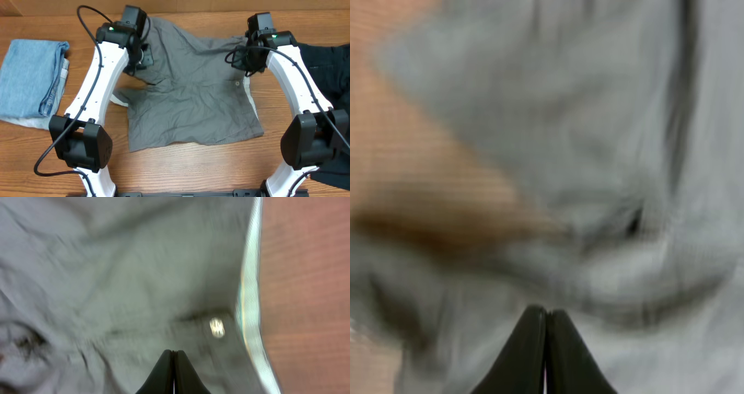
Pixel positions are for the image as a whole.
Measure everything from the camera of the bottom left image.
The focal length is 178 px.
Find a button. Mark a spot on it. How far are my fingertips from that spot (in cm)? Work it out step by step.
Where the fingertips would meet: pixel (172, 360), depth ≈ 9.5 cm
Button: pixel (217, 326), depth ≈ 22.3 cm
Ahead = object depth - fingertip depth = 22.3 - 9.5 = 12.8 cm
Right of the fingertips ≈ 5.6 cm
Down from the fingertips ≈ 0.6 cm
Distance = √(ahead² + right² + down²) = √(12.8² + 5.6² + 0.6²) = 14.0 cm
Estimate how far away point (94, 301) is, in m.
0.254
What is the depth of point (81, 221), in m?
0.242
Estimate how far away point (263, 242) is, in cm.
20.0
